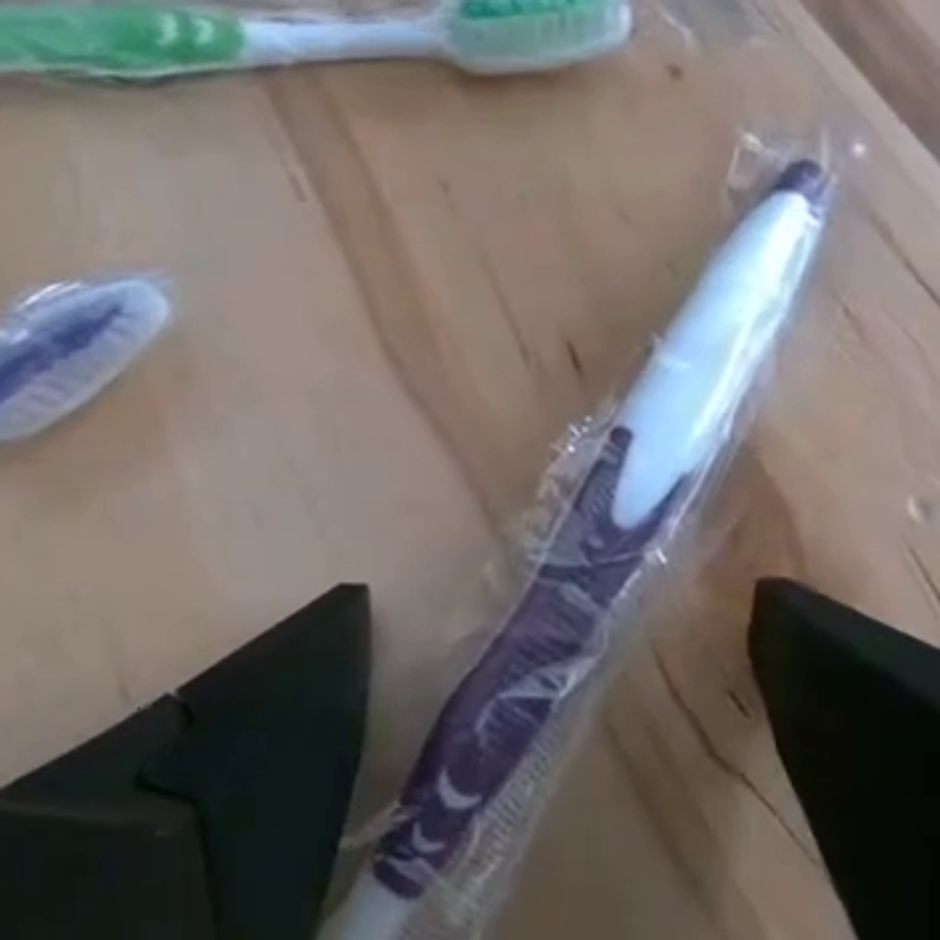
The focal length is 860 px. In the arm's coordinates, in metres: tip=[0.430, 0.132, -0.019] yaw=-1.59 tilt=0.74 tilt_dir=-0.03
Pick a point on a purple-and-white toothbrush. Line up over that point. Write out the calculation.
Purple-and-white toothbrush: at (671, 427)
Where the gripper would land: (578, 609)
Offset right in the picture ≈ 0.010 m
Offset up in the picture ≈ 0.017 m
Picture right, in the arm's axes = (cos(yaw), sin(yaw)) = (cos(-1.59), sin(-1.59)) = (-0.019, -1.000)
Picture up, in the arm's axes = (-sin(yaw), cos(yaw)) = (1.000, -0.019)
Move = offset right × picture right + offset up × picture up = 0.010 × (-0.019, -1.000) + 0.017 × (1.000, -0.019) = (0.017, -0.010) m
Goal = tip + move = (0.430, 0.132) + (0.017, -0.010) = (0.447, 0.122) m
Distance to move = √(0.017² + (-0.010)²) = 0.01972 m
Lined up already (within 0.02 m)? 0.01972 < 0.02, so yes
